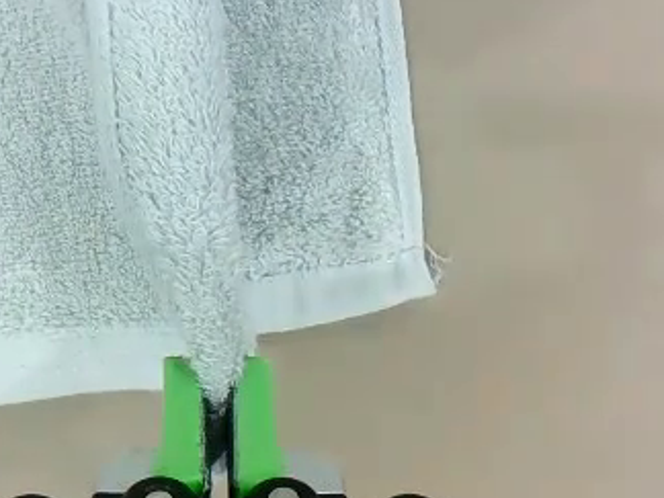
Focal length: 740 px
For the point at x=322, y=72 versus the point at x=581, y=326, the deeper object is the point at x=581, y=326.
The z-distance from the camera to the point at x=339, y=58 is 8.2 inches.
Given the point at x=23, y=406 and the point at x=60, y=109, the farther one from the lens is the point at x=23, y=406.
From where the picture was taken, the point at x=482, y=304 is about 9.3 inches away.
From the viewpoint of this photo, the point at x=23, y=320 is 8.1 inches away.
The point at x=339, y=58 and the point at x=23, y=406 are 5.8 inches apart.
